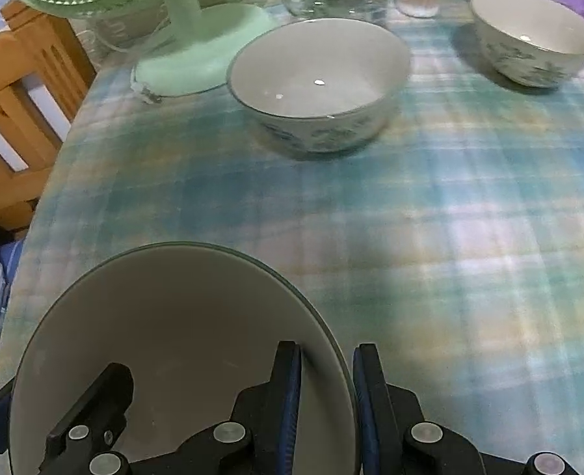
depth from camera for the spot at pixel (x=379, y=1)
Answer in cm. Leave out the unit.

34

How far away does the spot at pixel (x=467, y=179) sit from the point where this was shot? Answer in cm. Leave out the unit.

26

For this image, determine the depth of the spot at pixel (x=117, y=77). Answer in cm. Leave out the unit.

42

